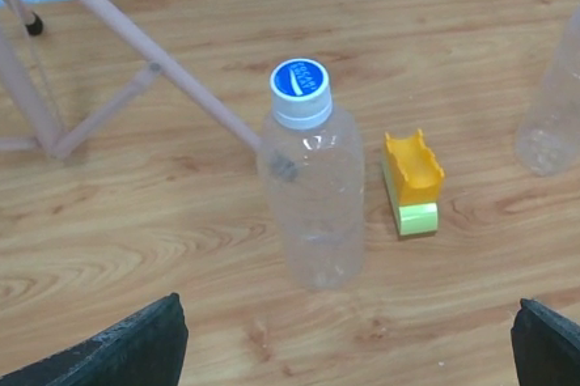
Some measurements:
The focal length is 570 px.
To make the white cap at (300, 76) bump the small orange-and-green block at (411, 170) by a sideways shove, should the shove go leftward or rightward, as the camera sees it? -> Rightward
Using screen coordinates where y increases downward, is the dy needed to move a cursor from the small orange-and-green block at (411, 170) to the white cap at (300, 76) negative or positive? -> Negative
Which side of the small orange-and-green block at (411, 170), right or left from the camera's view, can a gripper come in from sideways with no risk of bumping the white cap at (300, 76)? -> Right
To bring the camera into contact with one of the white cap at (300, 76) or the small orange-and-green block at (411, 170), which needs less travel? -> The white cap
